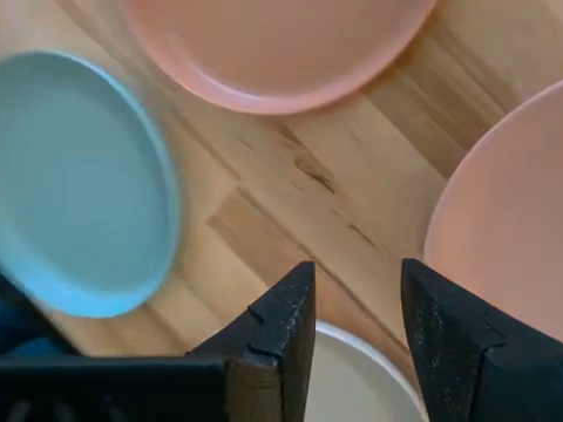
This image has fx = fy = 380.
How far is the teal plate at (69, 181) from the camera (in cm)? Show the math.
Real span ≈ 18.6 cm
Edges: (21, 54), (118, 313)
Apparent span = √((118 − 21)² + (313 − 54)²) = 277 px
Distance = focal length × real span ÷ apparent span = 380 × 18.6 ÷ 277 = 25.5 cm
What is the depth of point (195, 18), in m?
0.219
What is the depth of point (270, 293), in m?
0.081
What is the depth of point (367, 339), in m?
0.247
